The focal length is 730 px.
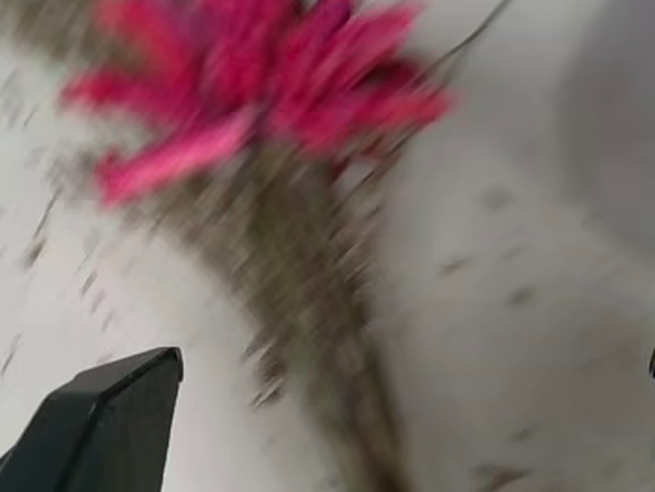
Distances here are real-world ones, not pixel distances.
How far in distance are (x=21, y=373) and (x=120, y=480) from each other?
3.20 inches

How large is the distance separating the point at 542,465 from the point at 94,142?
0.384 ft

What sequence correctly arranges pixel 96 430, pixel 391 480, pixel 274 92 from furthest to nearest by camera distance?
pixel 274 92, pixel 391 480, pixel 96 430

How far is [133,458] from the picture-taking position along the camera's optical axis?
8.3 centimetres

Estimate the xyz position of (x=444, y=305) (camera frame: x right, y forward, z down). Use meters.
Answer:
(0.025, 0.149, 0.013)

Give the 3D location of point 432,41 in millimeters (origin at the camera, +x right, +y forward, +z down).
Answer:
(24, 167, -46)

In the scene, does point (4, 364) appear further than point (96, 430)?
Yes

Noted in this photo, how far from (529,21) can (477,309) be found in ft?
0.228

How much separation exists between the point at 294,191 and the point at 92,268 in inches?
1.80

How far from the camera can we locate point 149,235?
0.509ft

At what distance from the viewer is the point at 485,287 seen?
0.493 feet

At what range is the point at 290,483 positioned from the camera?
139 millimetres

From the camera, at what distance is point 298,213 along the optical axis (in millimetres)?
155

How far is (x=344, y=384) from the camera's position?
14.5cm

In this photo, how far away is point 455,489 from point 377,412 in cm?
2.2

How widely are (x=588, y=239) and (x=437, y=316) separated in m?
0.037

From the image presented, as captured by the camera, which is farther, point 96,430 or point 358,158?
point 358,158

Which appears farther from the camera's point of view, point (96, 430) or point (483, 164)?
point (483, 164)

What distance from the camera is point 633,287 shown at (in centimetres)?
15.0

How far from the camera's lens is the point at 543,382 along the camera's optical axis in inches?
5.66

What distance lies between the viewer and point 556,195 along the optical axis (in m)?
0.156

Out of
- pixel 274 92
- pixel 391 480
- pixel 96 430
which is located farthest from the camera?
pixel 274 92

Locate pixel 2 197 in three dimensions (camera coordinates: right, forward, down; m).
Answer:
(-0.071, 0.160, -0.010)
